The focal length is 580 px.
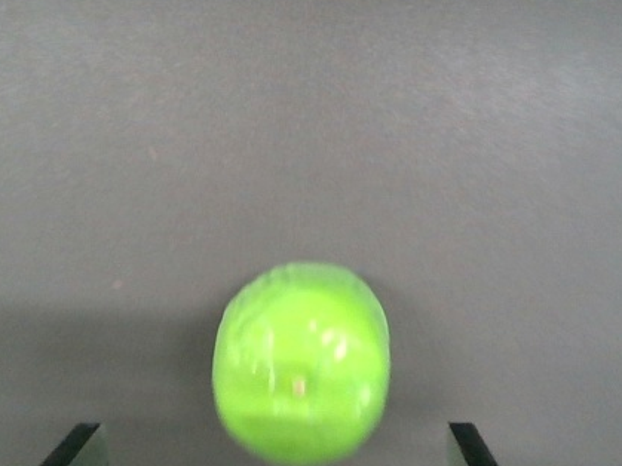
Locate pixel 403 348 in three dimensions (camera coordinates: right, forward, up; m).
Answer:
(0.042, 0.261, -0.052)

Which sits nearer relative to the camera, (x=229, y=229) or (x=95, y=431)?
(x=95, y=431)

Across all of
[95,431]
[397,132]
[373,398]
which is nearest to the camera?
[95,431]

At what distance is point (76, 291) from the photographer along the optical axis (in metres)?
0.261

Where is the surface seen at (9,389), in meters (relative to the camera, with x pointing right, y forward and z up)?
(-0.140, 0.263, -0.073)

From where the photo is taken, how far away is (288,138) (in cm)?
25.9

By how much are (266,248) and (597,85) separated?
0.165 metres

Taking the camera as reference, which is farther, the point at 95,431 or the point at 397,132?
the point at 397,132

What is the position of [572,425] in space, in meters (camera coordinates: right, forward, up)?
(0.120, 0.262, -0.088)

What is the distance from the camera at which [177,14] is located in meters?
0.258

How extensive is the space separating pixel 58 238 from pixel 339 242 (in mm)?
128

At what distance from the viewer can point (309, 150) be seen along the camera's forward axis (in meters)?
0.259

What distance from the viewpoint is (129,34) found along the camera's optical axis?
25.8cm

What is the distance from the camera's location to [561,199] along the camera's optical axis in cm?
25.9

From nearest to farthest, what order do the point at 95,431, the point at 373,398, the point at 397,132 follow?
the point at 95,431
the point at 373,398
the point at 397,132

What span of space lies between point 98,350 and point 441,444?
0.163 metres

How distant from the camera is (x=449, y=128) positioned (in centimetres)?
25.9

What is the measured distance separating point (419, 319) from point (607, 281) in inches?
3.42

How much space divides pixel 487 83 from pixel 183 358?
185 mm

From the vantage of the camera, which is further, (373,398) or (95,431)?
(373,398)

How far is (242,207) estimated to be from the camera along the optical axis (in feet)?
0.853

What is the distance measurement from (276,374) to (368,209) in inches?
3.67

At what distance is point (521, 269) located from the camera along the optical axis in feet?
0.854
